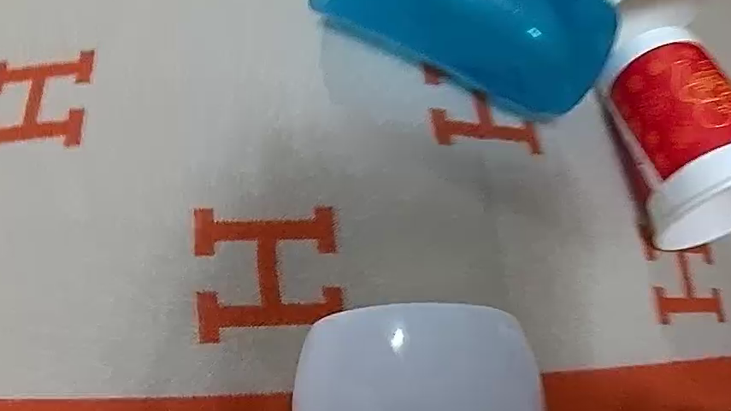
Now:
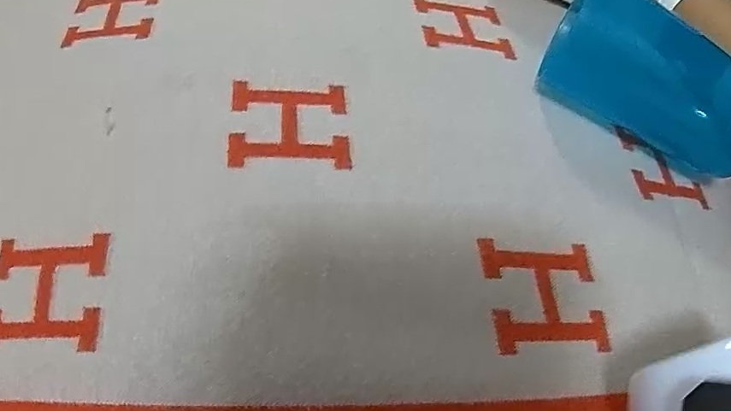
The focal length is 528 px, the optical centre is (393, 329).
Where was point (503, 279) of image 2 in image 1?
[216, 256]
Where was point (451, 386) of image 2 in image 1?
[142, 379]
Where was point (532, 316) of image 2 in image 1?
[244, 297]
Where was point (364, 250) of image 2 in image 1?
[73, 234]
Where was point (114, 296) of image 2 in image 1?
out of view
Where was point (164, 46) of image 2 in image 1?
out of view
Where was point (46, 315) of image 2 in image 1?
out of view
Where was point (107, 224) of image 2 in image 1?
out of view
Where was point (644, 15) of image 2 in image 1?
out of view
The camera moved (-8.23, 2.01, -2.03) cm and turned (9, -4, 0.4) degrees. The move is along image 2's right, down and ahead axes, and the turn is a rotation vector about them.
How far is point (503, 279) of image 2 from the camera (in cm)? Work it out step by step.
In image 1: (216, 256)
Lens distortion: too large to triangulate
Depth by eye ~ 18.1 cm
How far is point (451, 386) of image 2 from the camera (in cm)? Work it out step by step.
In image 1: (142, 379)
Lens distortion: too large to triangulate
Depth by eye ~ 16.4 cm
